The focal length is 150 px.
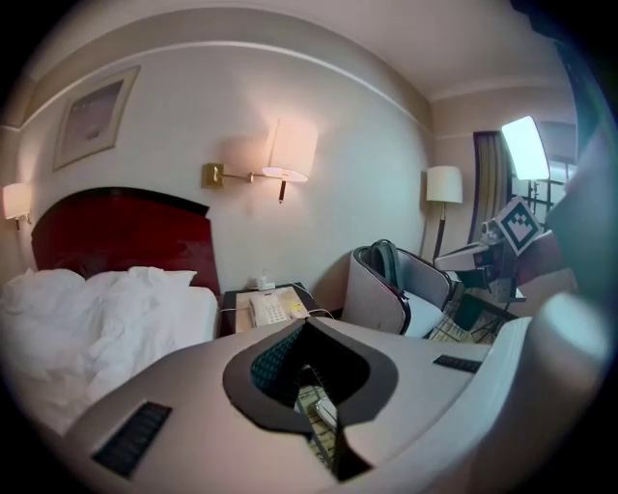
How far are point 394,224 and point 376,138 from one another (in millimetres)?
829

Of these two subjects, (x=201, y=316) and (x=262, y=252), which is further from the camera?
(x=262, y=252)

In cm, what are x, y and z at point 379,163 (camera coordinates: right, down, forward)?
(63.8, -69.1, 109.6)

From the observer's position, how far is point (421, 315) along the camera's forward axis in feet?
2.637

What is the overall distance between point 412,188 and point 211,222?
1.894 meters

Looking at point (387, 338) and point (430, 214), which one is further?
point (430, 214)

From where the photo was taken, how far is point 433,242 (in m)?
1.628

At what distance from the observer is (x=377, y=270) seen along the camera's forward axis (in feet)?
3.214

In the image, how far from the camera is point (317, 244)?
1.031 metres

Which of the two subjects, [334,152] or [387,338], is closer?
[387,338]

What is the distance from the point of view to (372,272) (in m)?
0.831

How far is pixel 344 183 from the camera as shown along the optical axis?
1002 millimetres

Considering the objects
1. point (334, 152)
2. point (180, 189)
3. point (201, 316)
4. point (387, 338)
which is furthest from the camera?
point (334, 152)

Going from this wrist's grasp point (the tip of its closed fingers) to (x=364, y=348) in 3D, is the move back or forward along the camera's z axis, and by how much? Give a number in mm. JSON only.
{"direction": "back", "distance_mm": 50}

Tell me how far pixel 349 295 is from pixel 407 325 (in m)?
0.491

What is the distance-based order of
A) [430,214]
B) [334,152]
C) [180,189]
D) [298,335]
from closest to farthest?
[298,335] → [180,189] → [334,152] → [430,214]

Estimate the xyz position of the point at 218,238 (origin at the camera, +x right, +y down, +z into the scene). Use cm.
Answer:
(-49.6, -2.6, 76.4)

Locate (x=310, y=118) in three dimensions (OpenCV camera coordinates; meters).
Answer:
(0.030, -0.822, 0.787)

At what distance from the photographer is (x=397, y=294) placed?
649mm

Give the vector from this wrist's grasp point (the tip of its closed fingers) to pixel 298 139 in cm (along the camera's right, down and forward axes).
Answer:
(-4.1, -53.8, 48.8)

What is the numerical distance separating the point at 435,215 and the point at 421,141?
0.977m

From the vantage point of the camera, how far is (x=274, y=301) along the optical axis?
710mm

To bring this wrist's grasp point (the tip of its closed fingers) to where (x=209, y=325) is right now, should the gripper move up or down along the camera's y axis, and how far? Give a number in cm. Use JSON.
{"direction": "down", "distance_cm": 30.3}

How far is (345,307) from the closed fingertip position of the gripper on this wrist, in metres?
1.124

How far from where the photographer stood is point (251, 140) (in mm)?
700

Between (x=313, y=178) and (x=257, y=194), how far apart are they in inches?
14.57

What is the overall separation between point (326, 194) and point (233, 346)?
100.0 cm
